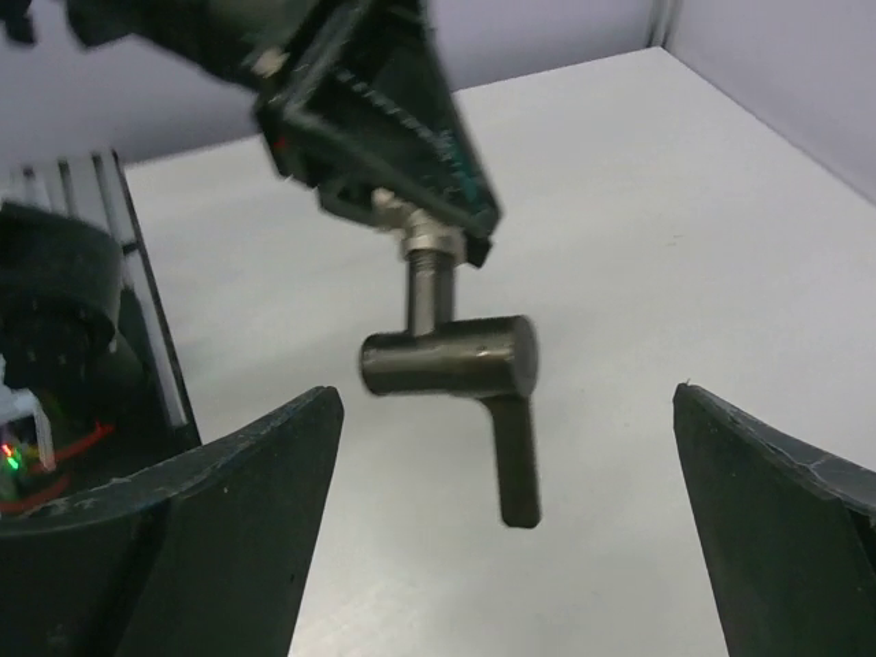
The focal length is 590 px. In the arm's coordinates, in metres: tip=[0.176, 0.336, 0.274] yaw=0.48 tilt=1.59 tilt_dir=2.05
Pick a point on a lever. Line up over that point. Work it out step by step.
Lever: at (468, 359)
Spot straight below the gripper: (488, 643)
Offset right in the image ≈ -0.012 m
Offset up in the image ≈ 0.044 m
Image right, in the arm's axes = (cos(yaw), sin(yaw)) = (cos(0.48), sin(0.48)) = (0.887, 0.462)
Image up, in the arm's axes = (-sin(yaw), cos(yaw)) = (-0.462, 0.887)
Move = offset right * image right + offset up * image up = -0.012 * (0.887, 0.462) + 0.044 * (-0.462, 0.887) = (-0.031, 0.033) m
Goal = tip + move = (0.176, 0.336) + (-0.031, 0.033) = (0.145, 0.369) m
Length of the move = sqrt((-0.031)^2 + 0.033^2) = 0.045 m
Lined up before moving (within 0.02 m)? 0.045 >= 0.02, so no
